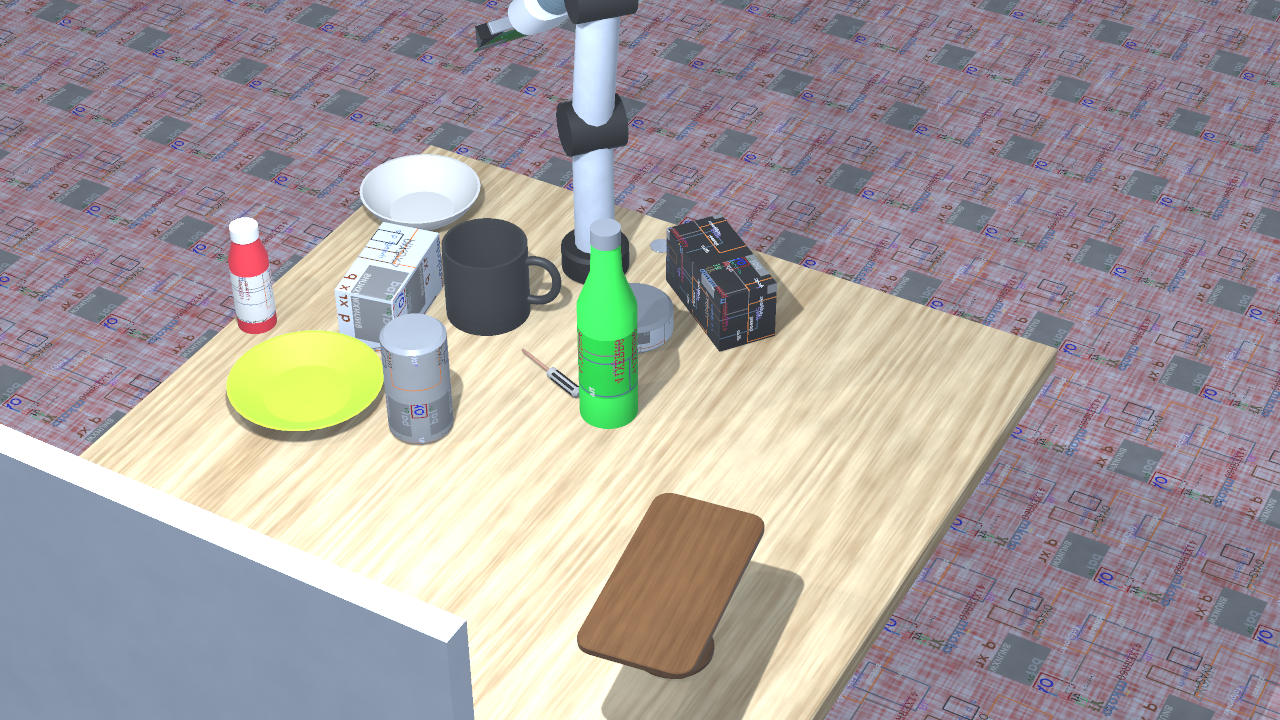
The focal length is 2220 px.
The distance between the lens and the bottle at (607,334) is 2.2 meters.
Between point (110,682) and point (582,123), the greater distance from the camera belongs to point (582,123).
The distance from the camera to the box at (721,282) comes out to 2.3 meters.
